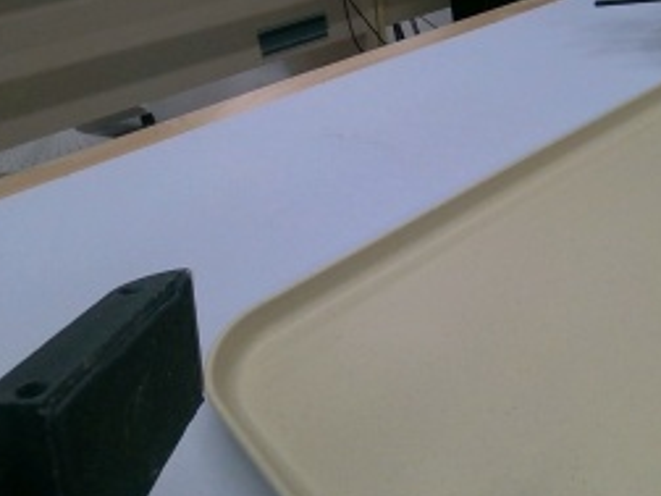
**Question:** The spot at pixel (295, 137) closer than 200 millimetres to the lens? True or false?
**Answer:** false

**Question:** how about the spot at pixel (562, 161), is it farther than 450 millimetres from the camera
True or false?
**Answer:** false

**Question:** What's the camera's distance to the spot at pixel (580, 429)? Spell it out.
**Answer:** one hundred sixty-five millimetres

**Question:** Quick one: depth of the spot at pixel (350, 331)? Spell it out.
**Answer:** two hundred eighteen millimetres

